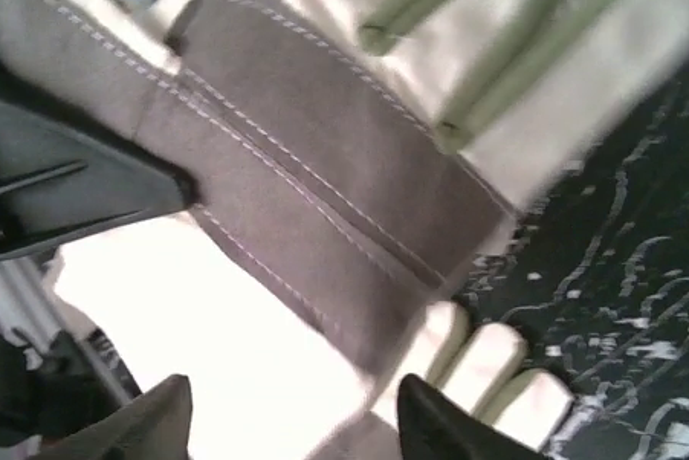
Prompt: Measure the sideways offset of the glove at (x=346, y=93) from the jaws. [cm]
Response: 1.4 cm right

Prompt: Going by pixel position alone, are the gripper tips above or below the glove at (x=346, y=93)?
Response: below

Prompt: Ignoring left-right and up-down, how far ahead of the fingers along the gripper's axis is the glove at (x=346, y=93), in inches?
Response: 3.2 in

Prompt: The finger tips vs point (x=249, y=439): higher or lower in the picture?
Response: higher

